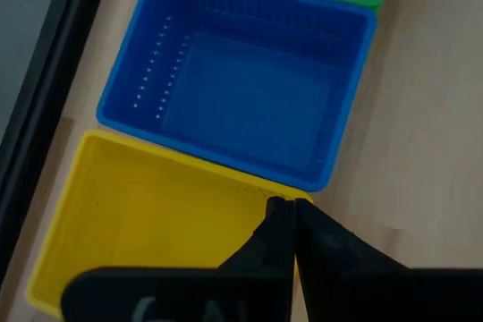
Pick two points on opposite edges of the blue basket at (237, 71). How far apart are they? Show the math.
Actual size ≈ 15.4 cm
Edge pixels: (126, 34), (351, 104)
Apparent size = √((351 − 126)² + (104 − 34)²) = 236 px
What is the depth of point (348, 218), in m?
0.227
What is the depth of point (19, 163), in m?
0.252
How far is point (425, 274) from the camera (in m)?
0.036
